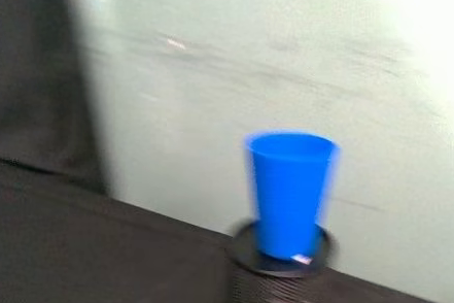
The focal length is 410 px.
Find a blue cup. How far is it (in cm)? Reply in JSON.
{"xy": [291, 162], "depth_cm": 25.6}
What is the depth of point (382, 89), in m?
0.60
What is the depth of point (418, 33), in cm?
55.1
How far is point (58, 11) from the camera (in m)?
0.72
